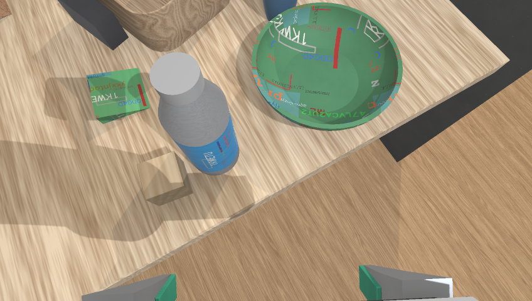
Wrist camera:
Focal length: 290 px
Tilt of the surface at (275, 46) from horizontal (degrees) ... 42
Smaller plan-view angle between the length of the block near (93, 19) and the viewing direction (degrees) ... 51
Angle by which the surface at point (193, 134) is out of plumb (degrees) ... 24
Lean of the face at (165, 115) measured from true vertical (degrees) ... 24
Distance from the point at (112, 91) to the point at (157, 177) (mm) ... 132
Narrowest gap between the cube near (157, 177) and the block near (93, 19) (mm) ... 169
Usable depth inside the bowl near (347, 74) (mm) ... 34
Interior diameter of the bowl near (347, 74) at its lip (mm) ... 147
